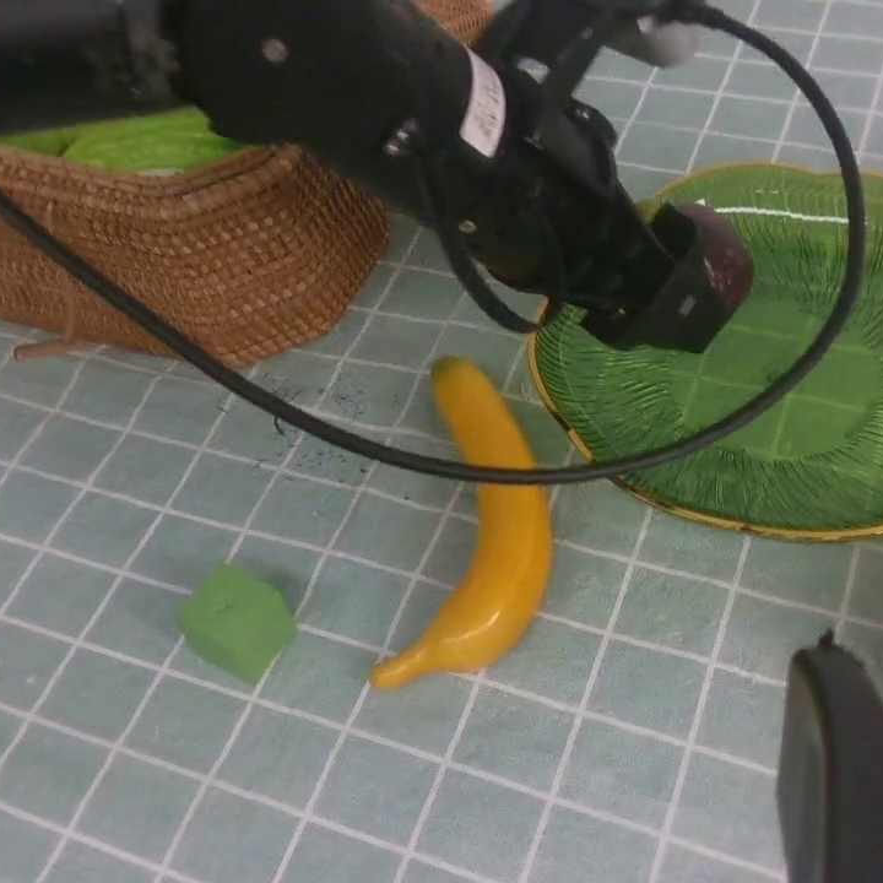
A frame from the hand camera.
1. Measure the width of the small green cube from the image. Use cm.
From the image, the width of the small green cube is estimated at 5cm.
